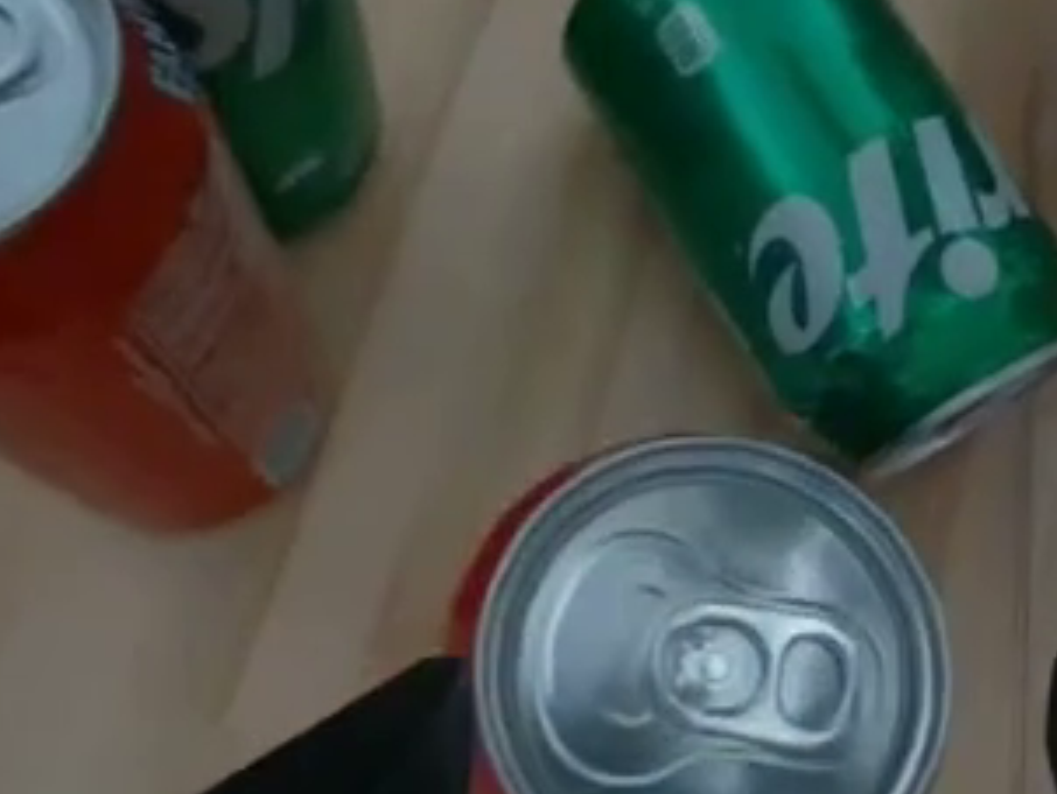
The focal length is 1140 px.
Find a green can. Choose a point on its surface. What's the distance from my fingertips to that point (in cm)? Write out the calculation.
Where the fingertips would meet: pixel (750, 712), depth: about 11.0 cm
Green can: pixel (831, 173), depth: about 21.2 cm
Forward = object depth - fingertip depth = 21.2 - 11.0 = 10.2 cm
Right of the fingertips: about 2.5 cm
Down from the fingertips: about -8.3 cm
Straight-line distance = sqrt(forward^2 + right^2 + down^2) = sqrt(10.2^2 + 2.5^2 + (-8.3)^2) = 13.4 cm
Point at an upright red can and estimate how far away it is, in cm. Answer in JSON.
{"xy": [701, 697], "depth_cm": 12.6}
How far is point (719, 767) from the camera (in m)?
0.125
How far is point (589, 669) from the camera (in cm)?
12.6
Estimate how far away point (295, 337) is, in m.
0.221
